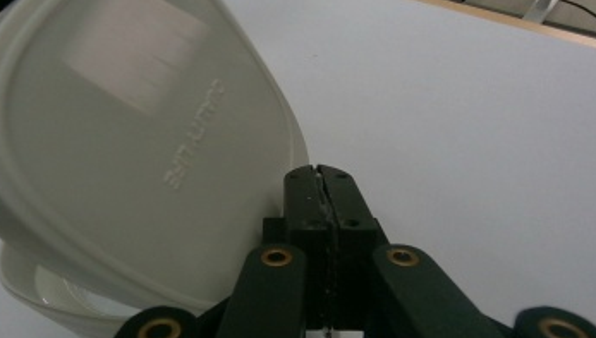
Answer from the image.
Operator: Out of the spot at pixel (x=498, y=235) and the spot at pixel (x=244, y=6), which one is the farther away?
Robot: spot at pixel (x=244, y=6)
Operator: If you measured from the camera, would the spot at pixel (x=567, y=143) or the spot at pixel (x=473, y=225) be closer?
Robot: spot at pixel (x=473, y=225)
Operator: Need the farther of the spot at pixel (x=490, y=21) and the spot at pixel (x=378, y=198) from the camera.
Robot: spot at pixel (x=490, y=21)
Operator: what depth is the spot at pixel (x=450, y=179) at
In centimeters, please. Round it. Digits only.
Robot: 25
